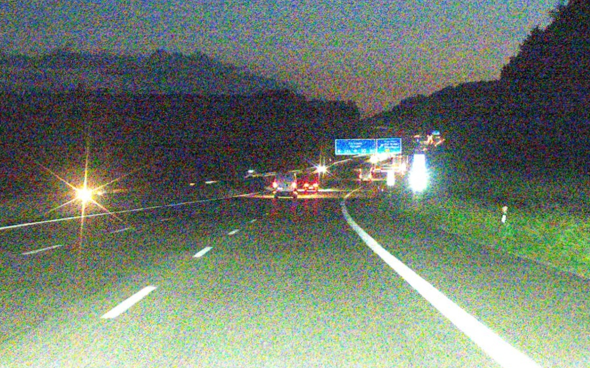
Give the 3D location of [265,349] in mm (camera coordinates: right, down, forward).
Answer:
(-270, 1494, 17886)

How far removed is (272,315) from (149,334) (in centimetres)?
317

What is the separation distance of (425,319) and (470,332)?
6.59 feet

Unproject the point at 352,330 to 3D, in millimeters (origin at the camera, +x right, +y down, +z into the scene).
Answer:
(585, 1496, 20214)

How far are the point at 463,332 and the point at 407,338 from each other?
103 cm

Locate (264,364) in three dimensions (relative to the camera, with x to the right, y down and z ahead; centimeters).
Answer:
(-25, 150, 1650)

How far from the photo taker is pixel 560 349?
719 inches

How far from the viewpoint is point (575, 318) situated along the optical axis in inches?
883

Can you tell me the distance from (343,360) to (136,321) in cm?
471

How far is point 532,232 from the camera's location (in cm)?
4676

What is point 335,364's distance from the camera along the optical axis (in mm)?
16600

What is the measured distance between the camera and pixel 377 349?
18.1m

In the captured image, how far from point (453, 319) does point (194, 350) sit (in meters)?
4.90

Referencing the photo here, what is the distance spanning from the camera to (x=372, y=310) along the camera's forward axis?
23.5 meters

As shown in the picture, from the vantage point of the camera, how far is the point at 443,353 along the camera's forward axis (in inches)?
696

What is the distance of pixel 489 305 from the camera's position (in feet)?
80.4

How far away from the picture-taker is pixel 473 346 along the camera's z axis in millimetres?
18553
